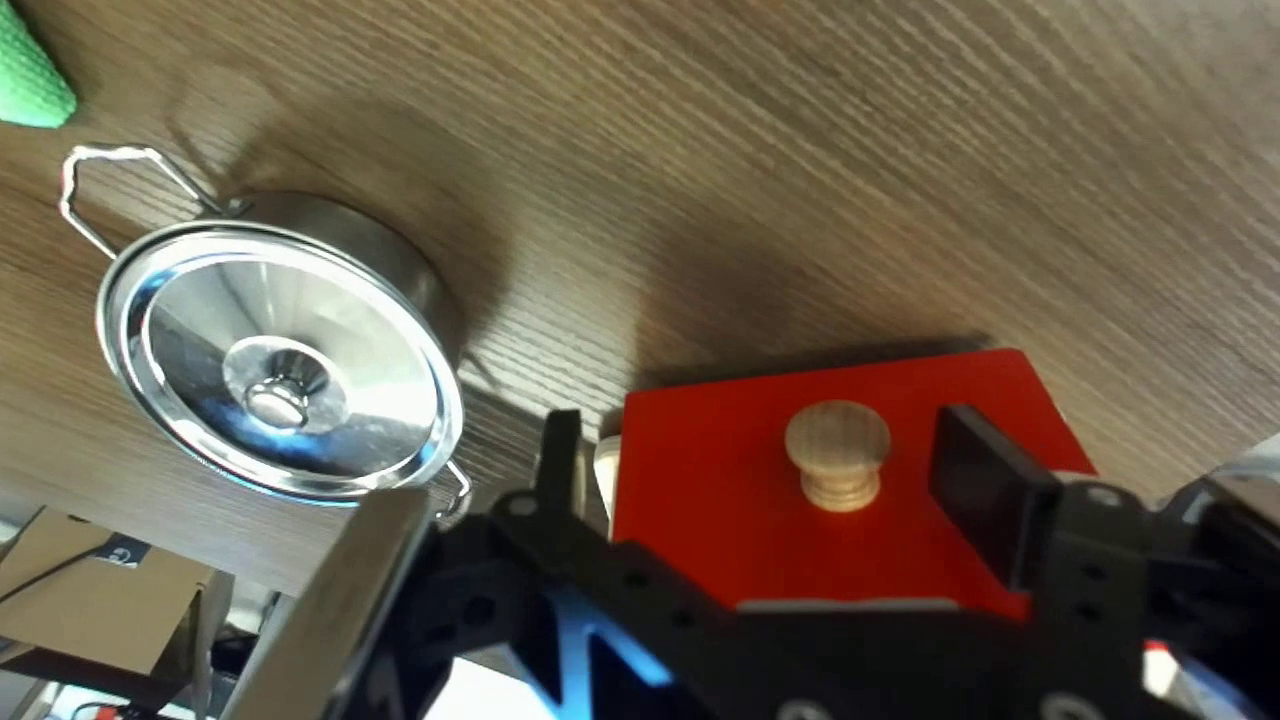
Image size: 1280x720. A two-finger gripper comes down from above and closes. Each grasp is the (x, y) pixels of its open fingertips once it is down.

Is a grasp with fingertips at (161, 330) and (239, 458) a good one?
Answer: No

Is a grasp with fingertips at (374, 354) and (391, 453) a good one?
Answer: No

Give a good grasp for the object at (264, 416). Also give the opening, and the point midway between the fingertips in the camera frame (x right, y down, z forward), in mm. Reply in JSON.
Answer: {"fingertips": [[217, 359], [348, 431]], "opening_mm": 39, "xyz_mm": [-100, 10, 207]}

